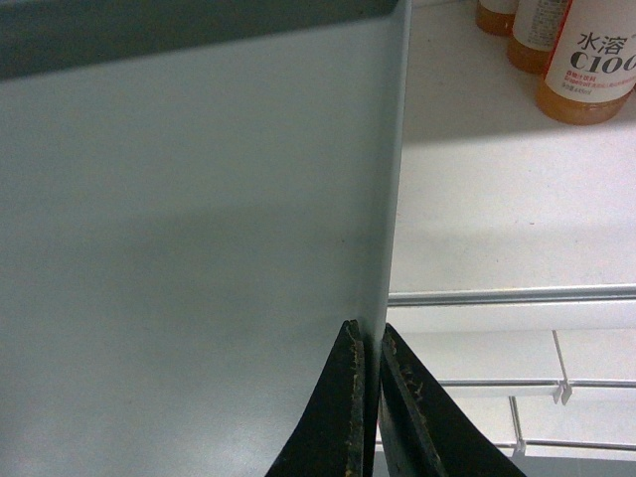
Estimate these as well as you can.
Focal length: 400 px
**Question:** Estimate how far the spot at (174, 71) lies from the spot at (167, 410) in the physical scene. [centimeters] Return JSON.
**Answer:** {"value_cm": 13.4}

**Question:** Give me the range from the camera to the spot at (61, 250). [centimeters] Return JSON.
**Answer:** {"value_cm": 14.0}

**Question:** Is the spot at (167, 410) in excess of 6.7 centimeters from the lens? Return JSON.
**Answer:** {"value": true}

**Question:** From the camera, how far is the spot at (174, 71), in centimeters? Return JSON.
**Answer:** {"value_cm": 16.8}

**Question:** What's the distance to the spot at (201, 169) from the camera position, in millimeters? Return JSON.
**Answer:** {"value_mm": 142}

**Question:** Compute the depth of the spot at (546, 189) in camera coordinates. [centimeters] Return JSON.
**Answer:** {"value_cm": 27.2}

